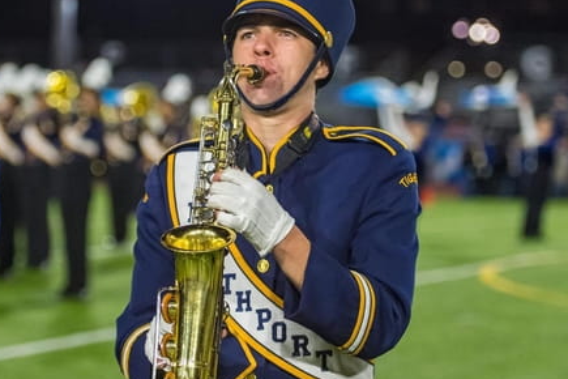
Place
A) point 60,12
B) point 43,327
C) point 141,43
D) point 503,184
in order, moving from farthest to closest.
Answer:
1. point 141,43
2. point 503,184
3. point 60,12
4. point 43,327

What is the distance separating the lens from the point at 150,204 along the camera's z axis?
2.87 m

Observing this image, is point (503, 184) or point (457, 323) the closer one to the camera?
point (457, 323)

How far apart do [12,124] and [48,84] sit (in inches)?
45.6

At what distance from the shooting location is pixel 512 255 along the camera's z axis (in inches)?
654

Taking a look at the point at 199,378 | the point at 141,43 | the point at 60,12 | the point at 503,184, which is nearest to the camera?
the point at 199,378

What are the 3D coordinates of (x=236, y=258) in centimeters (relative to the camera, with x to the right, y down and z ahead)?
(-10, 15, 278)

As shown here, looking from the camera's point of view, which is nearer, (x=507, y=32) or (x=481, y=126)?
(x=481, y=126)

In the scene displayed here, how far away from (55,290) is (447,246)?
266 inches

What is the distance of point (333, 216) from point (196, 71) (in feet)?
116

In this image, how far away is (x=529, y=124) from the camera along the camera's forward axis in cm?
2159

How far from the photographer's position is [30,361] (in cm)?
892

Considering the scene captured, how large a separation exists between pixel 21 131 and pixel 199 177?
1277 cm

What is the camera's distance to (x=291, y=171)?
2.84 metres

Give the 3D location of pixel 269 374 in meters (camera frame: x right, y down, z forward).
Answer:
(-0.03, 0.39, 2.75)

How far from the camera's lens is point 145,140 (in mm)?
19497

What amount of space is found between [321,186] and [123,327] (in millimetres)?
528

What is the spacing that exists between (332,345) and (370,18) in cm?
5231

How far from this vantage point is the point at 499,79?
35.7m

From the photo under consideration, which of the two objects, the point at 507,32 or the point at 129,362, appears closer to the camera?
the point at 129,362

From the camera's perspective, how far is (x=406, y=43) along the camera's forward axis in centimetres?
5468

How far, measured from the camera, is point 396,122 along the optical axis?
23.0m

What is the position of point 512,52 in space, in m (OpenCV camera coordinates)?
(6.26, -3.74, 35.68)
